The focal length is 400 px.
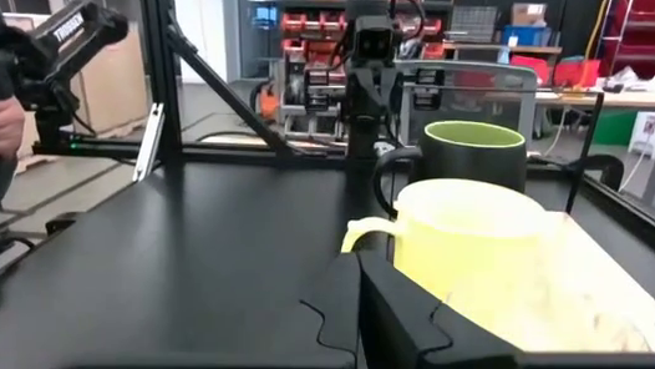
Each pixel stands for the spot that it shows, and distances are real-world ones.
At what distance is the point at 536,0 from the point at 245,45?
9.924 ft

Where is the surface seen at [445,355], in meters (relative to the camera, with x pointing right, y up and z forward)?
(0.016, -0.024, 0.055)

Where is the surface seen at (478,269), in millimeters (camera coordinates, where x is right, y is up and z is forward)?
(75, -42, 200)

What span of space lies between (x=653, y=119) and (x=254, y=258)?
4111mm

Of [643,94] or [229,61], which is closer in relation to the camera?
[643,94]

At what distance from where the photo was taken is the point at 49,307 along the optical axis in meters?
0.33

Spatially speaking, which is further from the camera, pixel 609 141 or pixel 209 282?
pixel 609 141

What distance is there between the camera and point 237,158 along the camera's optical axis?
720 mm

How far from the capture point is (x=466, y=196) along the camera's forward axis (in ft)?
0.86

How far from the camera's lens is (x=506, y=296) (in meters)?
0.21

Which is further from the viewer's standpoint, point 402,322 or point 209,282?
point 209,282

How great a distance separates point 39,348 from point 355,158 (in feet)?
1.73

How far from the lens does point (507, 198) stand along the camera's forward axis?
255 millimetres

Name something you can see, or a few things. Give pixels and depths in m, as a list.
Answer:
- yellow mug (478, 253): 0.197 m

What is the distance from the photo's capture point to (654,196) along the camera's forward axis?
275.4 centimetres

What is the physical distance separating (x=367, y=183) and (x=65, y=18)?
579 millimetres

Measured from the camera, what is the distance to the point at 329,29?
2.15 meters

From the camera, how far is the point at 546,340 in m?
0.26
